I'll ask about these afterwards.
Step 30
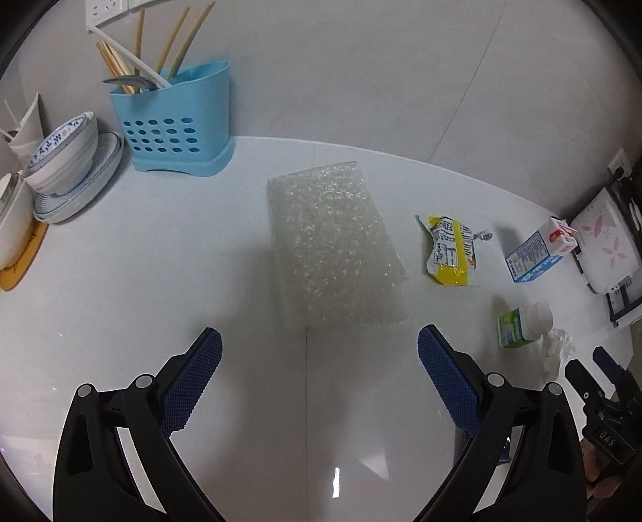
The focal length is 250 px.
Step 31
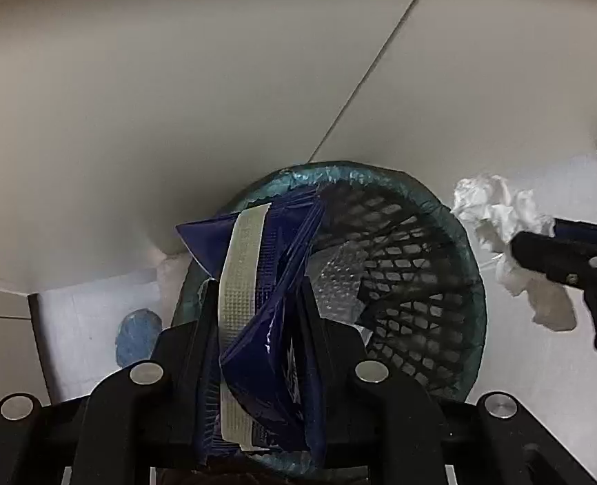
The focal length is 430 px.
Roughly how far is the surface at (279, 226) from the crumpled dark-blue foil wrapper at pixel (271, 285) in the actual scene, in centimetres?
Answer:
It comes to 1.7 centimetres.
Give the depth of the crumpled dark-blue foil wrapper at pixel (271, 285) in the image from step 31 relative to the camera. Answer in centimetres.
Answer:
About 9.9 centimetres from the camera.
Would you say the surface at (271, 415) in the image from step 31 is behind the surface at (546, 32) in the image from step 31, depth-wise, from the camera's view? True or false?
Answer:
false
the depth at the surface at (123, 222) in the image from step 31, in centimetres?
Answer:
Looks like 37.6 centimetres.
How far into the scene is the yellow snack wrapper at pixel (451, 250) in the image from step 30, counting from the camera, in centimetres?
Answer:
Around 25.6 centimetres.
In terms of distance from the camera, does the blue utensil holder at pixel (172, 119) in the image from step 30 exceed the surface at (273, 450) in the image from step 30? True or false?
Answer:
true
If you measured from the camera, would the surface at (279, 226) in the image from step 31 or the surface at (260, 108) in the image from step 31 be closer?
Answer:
the surface at (279, 226) in the image from step 31
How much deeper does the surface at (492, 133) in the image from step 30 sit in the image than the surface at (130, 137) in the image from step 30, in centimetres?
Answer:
Something like 6.6 centimetres.
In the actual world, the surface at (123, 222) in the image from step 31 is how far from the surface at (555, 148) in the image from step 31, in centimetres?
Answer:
approx 64.8 centimetres
